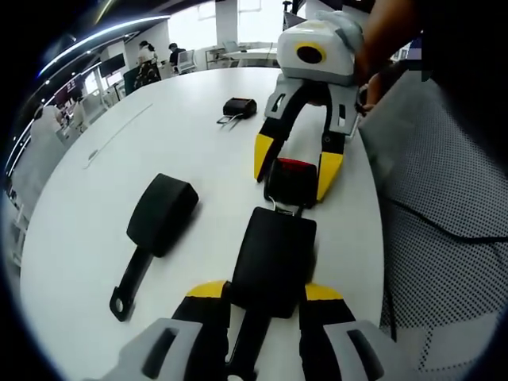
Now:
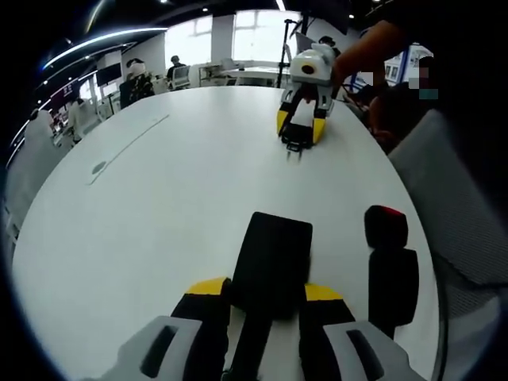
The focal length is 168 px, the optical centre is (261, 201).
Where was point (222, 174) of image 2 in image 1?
[168, 144]
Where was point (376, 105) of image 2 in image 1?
[376, 81]
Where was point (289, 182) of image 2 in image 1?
[215, 145]
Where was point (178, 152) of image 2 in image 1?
[147, 131]
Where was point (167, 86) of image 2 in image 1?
[172, 71]
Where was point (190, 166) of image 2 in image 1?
[150, 141]
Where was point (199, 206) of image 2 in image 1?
[144, 169]
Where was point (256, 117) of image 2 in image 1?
[221, 95]
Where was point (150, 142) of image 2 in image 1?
[131, 126]
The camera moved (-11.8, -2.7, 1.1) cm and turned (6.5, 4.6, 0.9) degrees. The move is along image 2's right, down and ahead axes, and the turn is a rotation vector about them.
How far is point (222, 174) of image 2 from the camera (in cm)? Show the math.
Match in image 1: (168, 144)
Lens distortion: too large to triangulate
Depth by eye ≈ 21.3 cm
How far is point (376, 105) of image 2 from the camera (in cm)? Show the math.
Match in image 1: (376, 81)
Lens distortion: too large to triangulate
Depth by eye ≈ 72.7 cm
